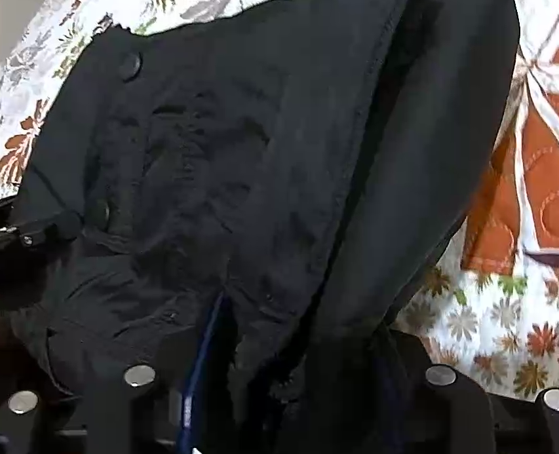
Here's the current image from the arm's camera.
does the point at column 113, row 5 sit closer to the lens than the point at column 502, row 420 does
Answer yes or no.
no

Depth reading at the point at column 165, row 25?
about 40.2 cm

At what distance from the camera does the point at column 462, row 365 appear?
about 13.7 cm

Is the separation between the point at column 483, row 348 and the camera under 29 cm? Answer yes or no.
yes

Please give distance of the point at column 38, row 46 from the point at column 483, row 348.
about 91.6 cm

